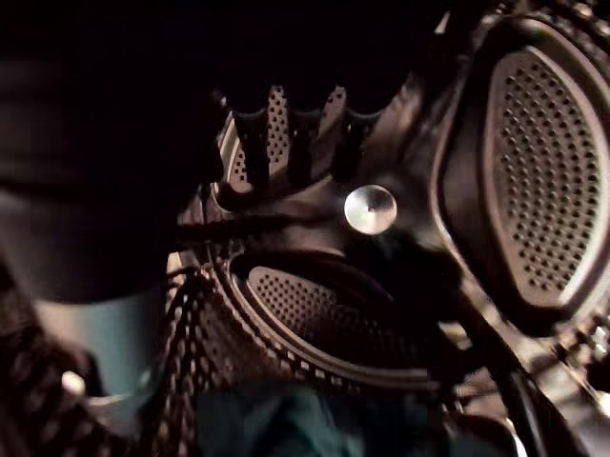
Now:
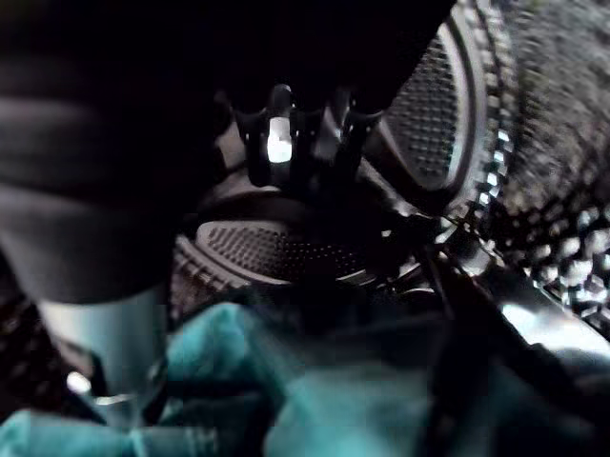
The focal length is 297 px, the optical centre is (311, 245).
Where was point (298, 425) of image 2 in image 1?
out of view
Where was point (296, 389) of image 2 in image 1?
out of view
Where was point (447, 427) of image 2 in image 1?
out of view
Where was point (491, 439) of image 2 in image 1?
out of view
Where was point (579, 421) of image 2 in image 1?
out of view
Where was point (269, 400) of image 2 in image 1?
out of view
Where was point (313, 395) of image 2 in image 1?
out of view
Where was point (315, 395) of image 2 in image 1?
out of view
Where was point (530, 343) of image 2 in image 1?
out of view
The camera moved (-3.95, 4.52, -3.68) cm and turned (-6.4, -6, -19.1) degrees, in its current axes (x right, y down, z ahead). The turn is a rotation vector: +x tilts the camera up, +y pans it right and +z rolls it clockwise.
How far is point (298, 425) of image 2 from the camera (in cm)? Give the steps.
Match in image 1: out of view, so can't triangulate
Depth ≈ 7.2 cm
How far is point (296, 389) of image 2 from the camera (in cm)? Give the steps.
Match in image 1: out of view, so can't triangulate
Depth ≈ 7.8 cm
